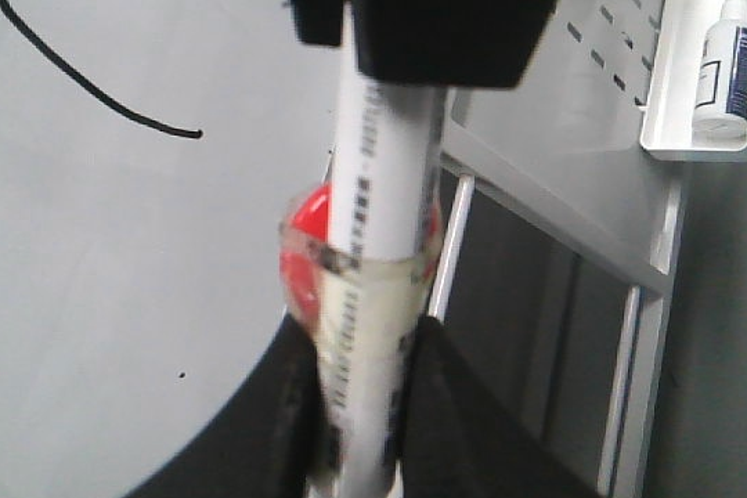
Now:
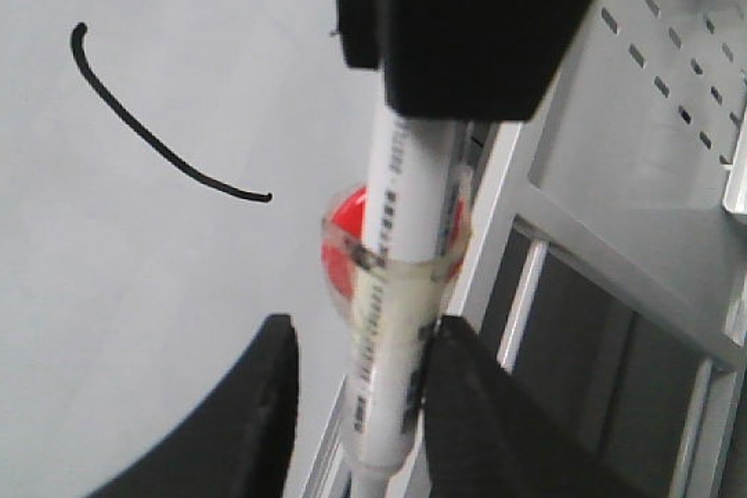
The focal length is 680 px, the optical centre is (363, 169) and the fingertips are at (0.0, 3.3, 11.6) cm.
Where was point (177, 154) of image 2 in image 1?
[102, 89]
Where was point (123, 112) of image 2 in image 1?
[47, 50]
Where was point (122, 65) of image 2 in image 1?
[54, 12]
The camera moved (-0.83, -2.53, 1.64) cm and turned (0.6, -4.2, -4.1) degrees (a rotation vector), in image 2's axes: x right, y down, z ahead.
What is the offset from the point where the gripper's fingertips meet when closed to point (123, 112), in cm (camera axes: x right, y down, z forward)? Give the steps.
Match in image 1: (47, 50)
Lens distortion: small
Corrected for the turn = (47, 50) rotated by (-0.6, 4.2, 4.1) degrees = (115, 41)
Shift in y = 41 - 112 = -71 px
Pixels from centre = 41 - 169 = -128 px
Depth = (focal length * move down - pixels from centre * move ahead) / shift = (680 * (-2.53) - (-128) * 1.64) / (-71) = (-1720.4 - (-209.92)) / (-71) = -1510.48 / (-71) = 21.3 cm
Right of the camera = (x - centre x) * depth / focal length = (123 - 363) * 21.3 / 680 = -7.5 cm
Down from the camera = (y - centre y) * depth / focal length = (112 - 169) * 21.3 / 680 = -1.8 cm
From the fingertips = (right, down, depth) - fingertips = (-7.5, -1.8, 21.3) - (0.0, 3.3, 11.6) = (-7.5, -5.1, 9.7) cm
Between the fingers? no
